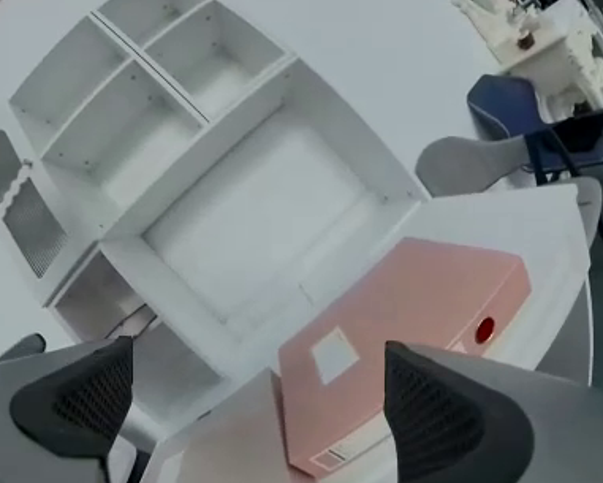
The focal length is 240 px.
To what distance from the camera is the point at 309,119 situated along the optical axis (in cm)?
75.4

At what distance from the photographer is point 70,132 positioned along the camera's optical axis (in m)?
0.432

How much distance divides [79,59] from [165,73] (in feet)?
1.520

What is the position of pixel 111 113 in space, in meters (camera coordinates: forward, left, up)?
(0.516, 0.558, 0.391)

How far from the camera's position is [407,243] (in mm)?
433

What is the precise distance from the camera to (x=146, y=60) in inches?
17.30

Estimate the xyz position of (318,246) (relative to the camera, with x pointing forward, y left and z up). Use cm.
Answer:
(82.2, -6.0, -1.6)

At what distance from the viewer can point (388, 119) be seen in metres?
0.839

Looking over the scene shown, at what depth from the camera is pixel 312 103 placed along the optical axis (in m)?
0.661

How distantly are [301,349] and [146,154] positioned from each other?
2.519 ft

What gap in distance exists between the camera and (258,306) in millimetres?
802

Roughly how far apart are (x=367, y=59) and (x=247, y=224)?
0.798 metres

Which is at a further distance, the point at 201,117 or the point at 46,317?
the point at 46,317

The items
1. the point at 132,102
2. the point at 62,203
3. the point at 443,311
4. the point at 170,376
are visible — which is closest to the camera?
the point at 443,311

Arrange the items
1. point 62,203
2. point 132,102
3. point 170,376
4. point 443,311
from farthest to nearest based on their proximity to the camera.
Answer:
point 170,376 → point 132,102 → point 62,203 → point 443,311

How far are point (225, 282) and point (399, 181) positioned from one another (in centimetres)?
62.6

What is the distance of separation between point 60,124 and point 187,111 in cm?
66.6

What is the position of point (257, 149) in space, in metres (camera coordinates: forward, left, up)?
(0.755, 0.142, 0.308)

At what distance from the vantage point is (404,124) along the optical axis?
85.4cm

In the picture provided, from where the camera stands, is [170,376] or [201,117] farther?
[170,376]

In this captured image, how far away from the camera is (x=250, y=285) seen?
0.791 meters

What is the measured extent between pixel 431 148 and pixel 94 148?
121.0 cm

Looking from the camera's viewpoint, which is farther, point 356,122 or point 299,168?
point 299,168
